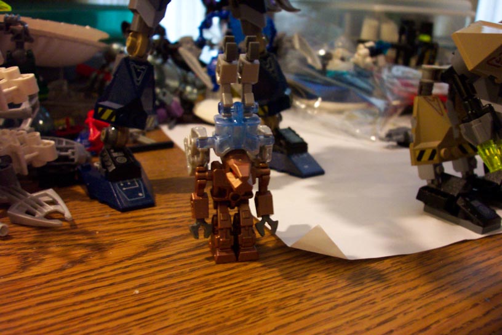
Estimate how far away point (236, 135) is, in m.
0.178
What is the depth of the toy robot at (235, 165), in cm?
19.2
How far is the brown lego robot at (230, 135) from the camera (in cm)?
19.2
